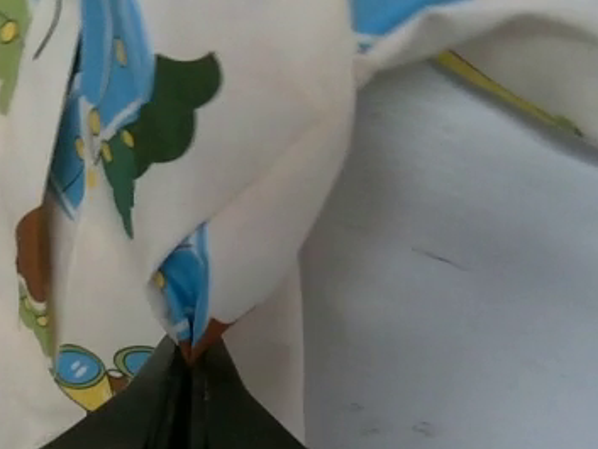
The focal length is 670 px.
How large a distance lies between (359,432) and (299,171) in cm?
9.8

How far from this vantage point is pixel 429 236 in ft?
0.594

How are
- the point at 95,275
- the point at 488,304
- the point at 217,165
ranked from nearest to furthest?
the point at 217,165
the point at 95,275
the point at 488,304

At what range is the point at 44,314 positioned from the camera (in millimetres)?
171

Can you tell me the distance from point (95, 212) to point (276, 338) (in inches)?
2.17

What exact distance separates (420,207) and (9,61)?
11.4 cm

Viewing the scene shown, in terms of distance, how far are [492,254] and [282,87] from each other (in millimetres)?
79

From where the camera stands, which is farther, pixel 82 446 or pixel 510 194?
pixel 510 194

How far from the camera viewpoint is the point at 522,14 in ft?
0.482

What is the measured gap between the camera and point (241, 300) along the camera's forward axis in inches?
5.11

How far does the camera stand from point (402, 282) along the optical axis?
0.185 metres

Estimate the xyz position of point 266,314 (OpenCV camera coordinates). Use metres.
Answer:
(-0.008, 0.022, 0.164)

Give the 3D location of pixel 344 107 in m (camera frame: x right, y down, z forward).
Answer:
(0.009, -0.023, 0.138)

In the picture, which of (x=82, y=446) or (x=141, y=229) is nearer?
(x=82, y=446)

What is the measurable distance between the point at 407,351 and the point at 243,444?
0.114 metres

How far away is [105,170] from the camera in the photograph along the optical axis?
152 millimetres

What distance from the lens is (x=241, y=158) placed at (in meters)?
0.132

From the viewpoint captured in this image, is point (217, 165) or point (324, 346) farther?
point (324, 346)

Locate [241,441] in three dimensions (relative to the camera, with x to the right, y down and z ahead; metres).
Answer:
(-0.007, 0.028, 0.083)

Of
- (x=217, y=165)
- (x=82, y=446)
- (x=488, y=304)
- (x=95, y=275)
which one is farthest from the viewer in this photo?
(x=488, y=304)

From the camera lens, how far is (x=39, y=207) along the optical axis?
0.165 meters

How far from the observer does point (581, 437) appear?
18.9cm

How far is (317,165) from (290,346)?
2.19 inches
